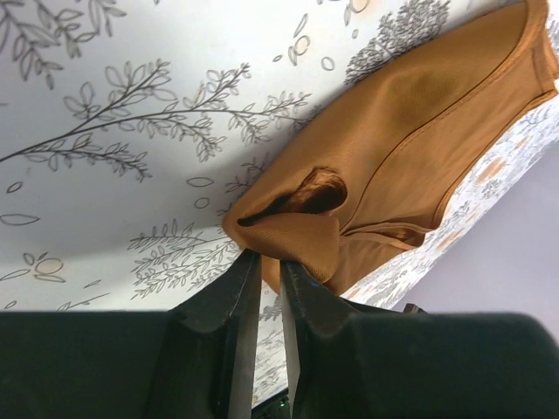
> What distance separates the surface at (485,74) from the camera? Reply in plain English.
About 0.156 m from the camera.
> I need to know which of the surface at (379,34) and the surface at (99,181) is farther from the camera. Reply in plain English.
Probably the surface at (379,34).
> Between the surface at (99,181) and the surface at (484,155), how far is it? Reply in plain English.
Estimated: 0.354 m.
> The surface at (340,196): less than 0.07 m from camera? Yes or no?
no
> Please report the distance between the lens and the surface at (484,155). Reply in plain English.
0.335 m.
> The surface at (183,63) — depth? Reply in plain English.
Somewhere near 0.091 m.
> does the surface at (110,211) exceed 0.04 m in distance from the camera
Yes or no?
yes
